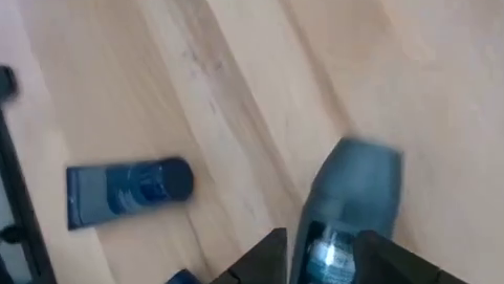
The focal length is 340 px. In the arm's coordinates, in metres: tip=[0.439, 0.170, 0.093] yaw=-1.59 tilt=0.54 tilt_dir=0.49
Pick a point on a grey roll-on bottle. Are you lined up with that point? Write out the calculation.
Grey roll-on bottle: pixel (351, 206)
Where the gripper would land: (340, 234)
Gap right in the picture ≈ 0.006 m
Gap up in the picture ≈ 0.012 m
Picture right, in the arm's axes = (cos(yaw), sin(yaw)) = (cos(-1.59), sin(-1.59)) = (-0.019, -1.000)
Picture up, in the arm's axes = (-sin(yaw), cos(yaw)) = (1.000, -0.019)
Move = gap right · picture right + gap up · picture up = 0.006 · (-0.019, -1.000) + 0.012 · (1.000, -0.019) = (0.012, -0.006) m
Goal = tip + move = (0.439, 0.170) + (0.012, -0.006) = (0.451, 0.164) m
Length of the move = √(0.012² + (-0.006)²) = 0.013 m
Lined up (within 0.02 m)? 0.013 < 0.02, so yes
